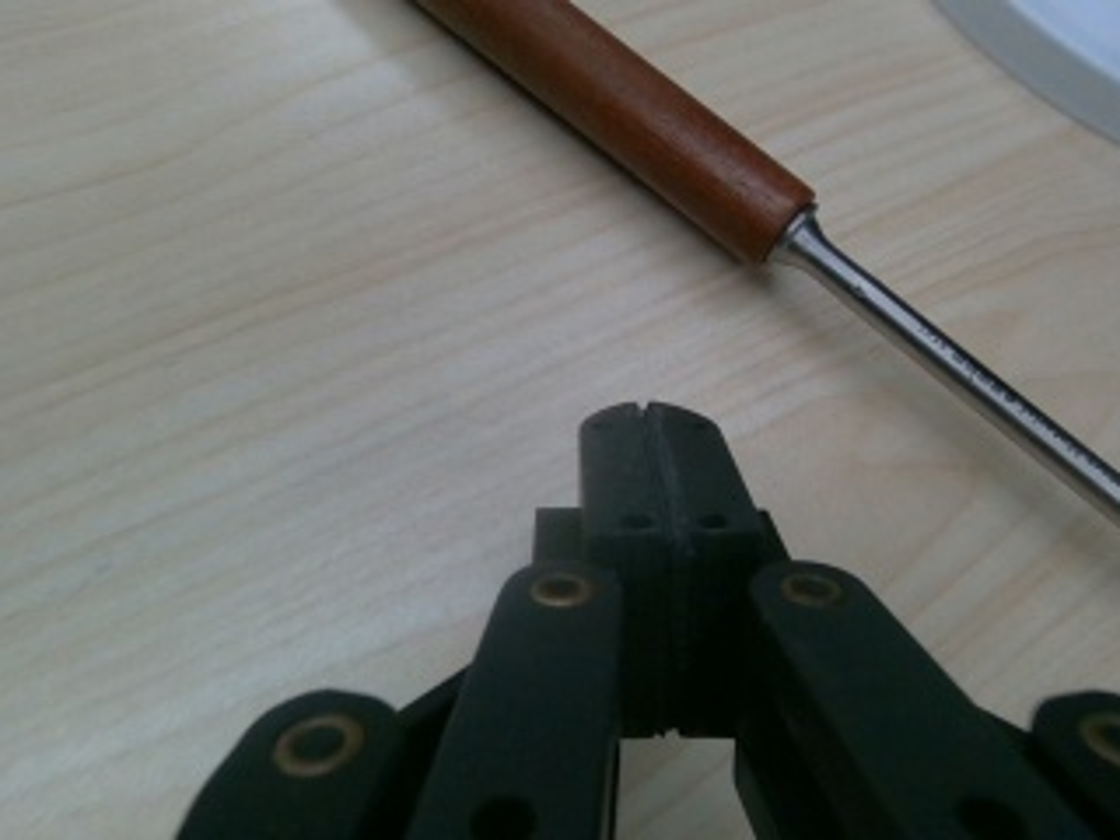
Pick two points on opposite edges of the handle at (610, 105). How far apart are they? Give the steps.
Real size ≈ 1.7 cm
Edge pixels: (587, 135), (646, 60)
Apparent size = √((646 - 587)² + (135 - 60)²) = 95 px
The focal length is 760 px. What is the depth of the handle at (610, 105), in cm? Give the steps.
Distance = focal length · real size / apparent size = 760 · 1.7 / 95 = 13.6 cm
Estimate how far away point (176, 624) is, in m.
0.112
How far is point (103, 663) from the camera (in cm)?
10.8
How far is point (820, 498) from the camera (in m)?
0.132
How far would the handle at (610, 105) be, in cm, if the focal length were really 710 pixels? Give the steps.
Distance = focal length · real size / apparent size = 710 · 1.7 / 95 = 12.7 cm
